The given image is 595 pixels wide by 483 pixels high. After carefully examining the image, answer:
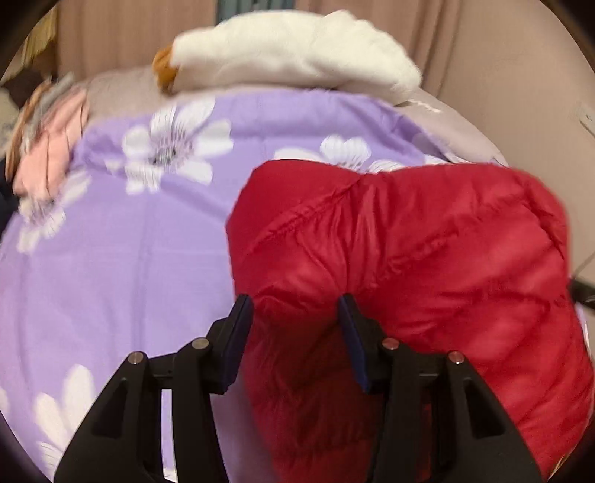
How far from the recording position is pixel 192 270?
205 millimetres

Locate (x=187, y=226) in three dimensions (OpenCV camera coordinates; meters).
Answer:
(-0.124, -0.019, 0.235)

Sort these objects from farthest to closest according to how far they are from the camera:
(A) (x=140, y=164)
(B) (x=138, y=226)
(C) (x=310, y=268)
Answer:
(A) (x=140, y=164) > (B) (x=138, y=226) > (C) (x=310, y=268)

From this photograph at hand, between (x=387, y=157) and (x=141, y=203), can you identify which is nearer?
(x=141, y=203)

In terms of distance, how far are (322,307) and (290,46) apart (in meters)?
0.427

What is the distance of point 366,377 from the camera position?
2.50 inches

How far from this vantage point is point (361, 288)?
124 millimetres

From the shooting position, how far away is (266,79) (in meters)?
0.349

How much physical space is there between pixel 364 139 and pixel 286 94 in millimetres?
158

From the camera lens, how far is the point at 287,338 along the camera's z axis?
4.50 inches

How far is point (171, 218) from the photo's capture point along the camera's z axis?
239 millimetres

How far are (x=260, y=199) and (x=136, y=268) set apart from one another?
0.159m

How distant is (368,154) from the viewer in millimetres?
360

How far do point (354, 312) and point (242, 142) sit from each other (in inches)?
13.12

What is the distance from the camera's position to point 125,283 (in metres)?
0.184

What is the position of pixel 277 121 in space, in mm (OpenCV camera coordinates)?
(-34, -197, 332)

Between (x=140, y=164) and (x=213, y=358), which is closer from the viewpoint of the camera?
(x=213, y=358)
